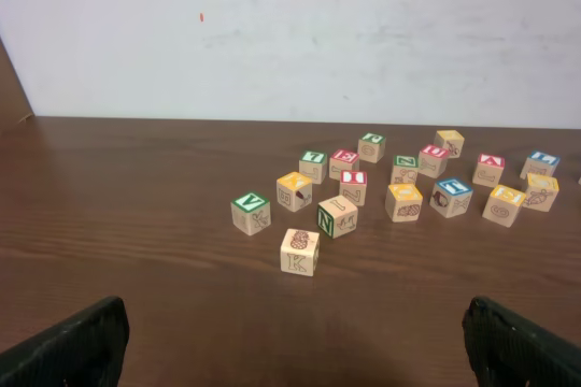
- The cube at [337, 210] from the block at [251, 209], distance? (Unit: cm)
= 8.7
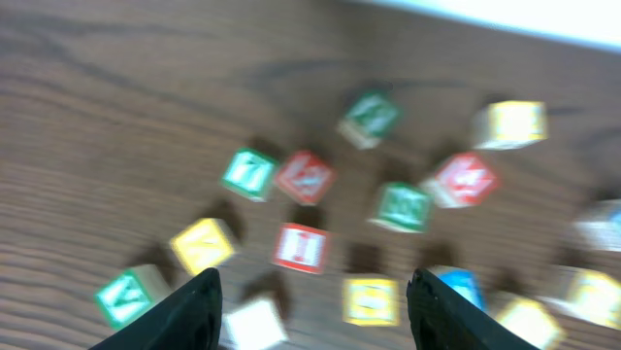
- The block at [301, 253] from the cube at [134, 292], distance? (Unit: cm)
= 11.5
